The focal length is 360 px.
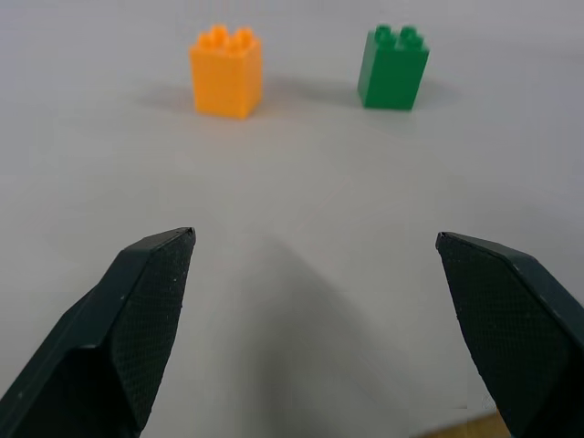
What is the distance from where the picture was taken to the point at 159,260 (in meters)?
0.076

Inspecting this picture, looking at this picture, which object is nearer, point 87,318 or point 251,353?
point 87,318

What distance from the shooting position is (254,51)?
0.665 ft

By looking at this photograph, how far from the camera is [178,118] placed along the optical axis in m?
0.209

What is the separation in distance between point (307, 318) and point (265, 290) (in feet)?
0.059

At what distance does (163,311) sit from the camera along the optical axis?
0.255ft

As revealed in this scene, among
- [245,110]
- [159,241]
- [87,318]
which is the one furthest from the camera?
[245,110]

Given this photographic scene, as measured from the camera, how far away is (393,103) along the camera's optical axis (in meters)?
0.226

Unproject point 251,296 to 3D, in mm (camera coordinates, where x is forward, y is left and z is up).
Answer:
(125, 14, -26)

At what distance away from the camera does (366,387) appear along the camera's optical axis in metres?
0.106

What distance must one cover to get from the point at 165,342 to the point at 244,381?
3.6 cm

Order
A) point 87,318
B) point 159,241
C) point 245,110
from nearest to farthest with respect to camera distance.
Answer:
point 87,318
point 159,241
point 245,110

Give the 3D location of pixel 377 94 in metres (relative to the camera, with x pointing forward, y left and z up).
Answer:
(0.223, -0.053, 0.078)

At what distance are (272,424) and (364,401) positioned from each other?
0.088 feet

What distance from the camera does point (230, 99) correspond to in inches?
8.11

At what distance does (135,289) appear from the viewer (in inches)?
2.52

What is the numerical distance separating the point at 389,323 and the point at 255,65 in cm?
16.2

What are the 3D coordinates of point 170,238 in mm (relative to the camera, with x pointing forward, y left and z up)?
(86, 29, -4)

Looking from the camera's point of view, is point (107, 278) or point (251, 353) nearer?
point (107, 278)

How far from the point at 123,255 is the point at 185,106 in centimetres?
16.7

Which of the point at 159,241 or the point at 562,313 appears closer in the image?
the point at 562,313

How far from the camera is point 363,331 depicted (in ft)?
0.389
